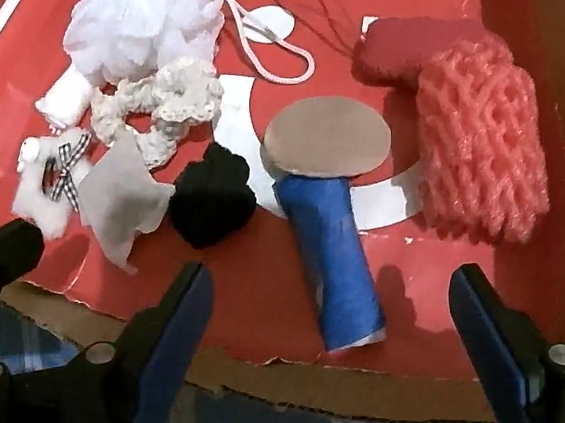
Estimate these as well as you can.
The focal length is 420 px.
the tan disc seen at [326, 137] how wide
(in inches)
about 2.1in
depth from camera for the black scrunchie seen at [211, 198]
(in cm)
about 15.6cm
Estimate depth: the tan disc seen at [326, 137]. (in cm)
about 17.4cm
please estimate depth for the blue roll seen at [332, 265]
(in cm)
about 15.3cm
